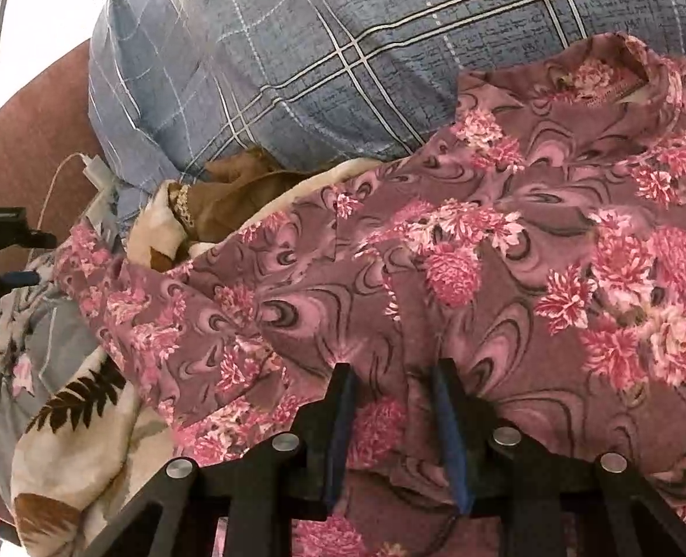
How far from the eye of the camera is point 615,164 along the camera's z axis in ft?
0.381

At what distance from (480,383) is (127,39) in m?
0.507

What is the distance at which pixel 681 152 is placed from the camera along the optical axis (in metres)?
0.092

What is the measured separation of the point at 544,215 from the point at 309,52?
219 millimetres

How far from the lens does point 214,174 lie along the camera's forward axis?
1.085 ft

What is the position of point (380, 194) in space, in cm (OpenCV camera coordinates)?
(2.2, -5.2, 21.5)

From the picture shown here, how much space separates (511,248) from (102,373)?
35.3 centimetres

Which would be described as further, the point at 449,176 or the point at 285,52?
the point at 285,52

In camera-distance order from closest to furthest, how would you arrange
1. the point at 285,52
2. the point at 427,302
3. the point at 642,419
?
the point at 642,419 → the point at 427,302 → the point at 285,52

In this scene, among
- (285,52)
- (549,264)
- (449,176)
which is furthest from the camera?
(285,52)

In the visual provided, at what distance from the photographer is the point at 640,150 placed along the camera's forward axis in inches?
4.45

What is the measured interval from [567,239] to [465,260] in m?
0.038

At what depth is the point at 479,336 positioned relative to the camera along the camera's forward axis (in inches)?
4.30

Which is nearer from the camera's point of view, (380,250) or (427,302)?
(427,302)

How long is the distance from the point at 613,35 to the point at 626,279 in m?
0.165

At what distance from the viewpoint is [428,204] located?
0.188 m

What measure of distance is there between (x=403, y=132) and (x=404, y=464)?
0.218 metres

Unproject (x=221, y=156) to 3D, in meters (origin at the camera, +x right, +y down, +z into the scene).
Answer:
(-0.126, -0.122, 0.335)

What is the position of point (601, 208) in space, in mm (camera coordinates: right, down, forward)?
(92, -26, 102)

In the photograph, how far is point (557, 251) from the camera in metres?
0.103

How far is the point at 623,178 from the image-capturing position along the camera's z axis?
10.6cm

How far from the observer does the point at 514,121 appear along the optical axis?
164 mm

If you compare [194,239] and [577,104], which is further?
[194,239]
